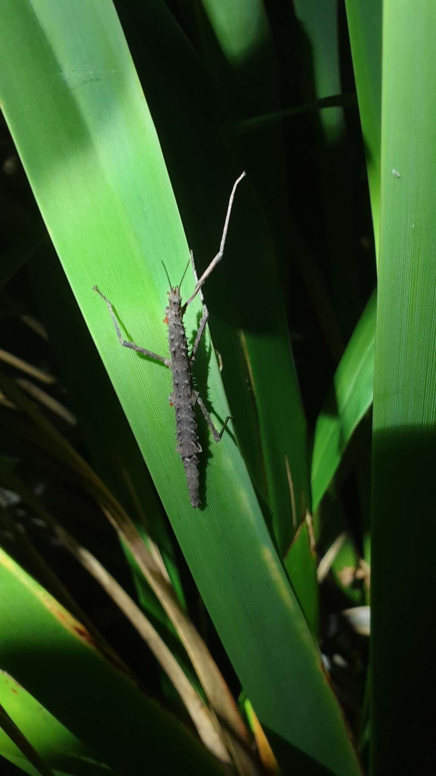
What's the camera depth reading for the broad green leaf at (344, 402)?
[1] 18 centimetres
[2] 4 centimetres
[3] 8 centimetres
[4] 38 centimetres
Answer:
1
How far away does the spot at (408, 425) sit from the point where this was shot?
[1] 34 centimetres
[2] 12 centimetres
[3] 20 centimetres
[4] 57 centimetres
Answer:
2
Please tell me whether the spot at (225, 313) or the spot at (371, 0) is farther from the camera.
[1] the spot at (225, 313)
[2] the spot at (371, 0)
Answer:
1
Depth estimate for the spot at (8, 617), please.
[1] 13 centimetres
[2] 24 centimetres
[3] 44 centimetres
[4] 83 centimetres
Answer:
1
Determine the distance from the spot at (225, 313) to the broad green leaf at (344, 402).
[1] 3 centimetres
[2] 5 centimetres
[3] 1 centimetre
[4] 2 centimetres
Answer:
2
